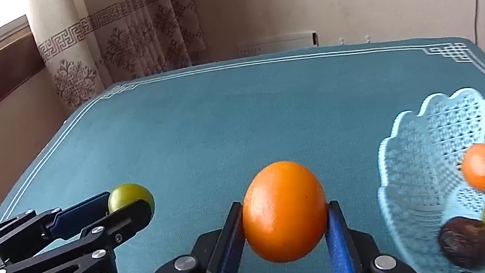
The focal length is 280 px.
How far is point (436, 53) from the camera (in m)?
0.400
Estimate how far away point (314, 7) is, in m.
1.304
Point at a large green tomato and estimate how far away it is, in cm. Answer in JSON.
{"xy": [124, 194], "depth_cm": 16.3}
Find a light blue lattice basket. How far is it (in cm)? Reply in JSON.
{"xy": [423, 190], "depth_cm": 18.9}
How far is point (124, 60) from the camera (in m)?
0.732
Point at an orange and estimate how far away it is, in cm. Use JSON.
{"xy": [284, 206], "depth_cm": 10.6}
